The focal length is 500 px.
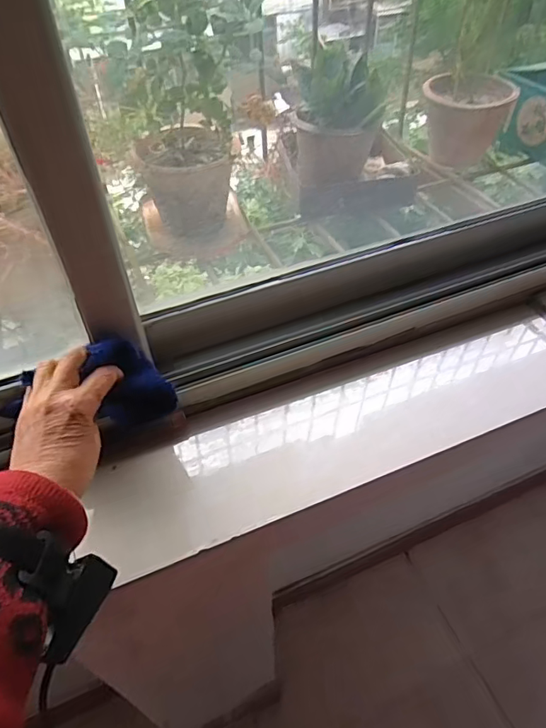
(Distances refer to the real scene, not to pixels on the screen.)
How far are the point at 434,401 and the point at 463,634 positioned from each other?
89.6cm

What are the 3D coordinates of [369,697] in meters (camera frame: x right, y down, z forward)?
(0.212, 0.731, 1.096)

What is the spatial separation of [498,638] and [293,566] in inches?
19.43

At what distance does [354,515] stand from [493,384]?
80.0 centimetres

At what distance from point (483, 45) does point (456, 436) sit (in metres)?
0.805

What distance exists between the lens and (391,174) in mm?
962

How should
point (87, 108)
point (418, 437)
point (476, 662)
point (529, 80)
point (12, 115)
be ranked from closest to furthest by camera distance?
point (12, 115) < point (418, 437) < point (87, 108) < point (529, 80) < point (476, 662)

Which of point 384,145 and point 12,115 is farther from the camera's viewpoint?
point 384,145

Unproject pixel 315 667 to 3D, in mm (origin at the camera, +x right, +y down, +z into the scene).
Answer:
(95, 675, 1113)

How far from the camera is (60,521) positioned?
1.115ft

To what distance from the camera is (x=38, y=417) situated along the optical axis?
36.6 cm

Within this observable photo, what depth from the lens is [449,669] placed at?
3.635 ft

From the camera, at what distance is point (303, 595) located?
1.170 meters

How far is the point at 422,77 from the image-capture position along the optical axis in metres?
1.035

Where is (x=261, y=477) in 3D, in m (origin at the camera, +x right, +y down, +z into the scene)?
(-0.011, 0.115, 0.503)

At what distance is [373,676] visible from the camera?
1.114m

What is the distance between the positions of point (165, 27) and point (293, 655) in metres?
1.200

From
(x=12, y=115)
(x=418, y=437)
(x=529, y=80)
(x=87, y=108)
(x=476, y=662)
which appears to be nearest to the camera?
(x=12, y=115)

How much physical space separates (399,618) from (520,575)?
322 millimetres

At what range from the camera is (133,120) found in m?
0.765

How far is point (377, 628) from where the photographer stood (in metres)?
1.156

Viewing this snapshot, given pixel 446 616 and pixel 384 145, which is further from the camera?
pixel 446 616

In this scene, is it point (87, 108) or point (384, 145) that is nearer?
point (87, 108)
